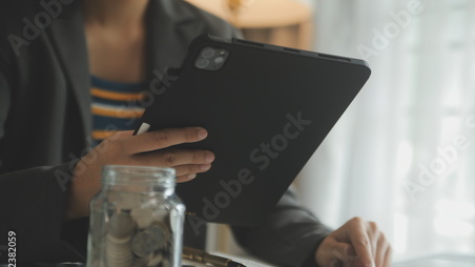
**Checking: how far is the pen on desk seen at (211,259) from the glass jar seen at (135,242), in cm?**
25.5 cm

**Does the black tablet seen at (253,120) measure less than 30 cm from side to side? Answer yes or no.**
yes

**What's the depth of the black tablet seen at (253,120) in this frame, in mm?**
996 mm

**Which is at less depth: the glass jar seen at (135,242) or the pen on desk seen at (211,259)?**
the glass jar

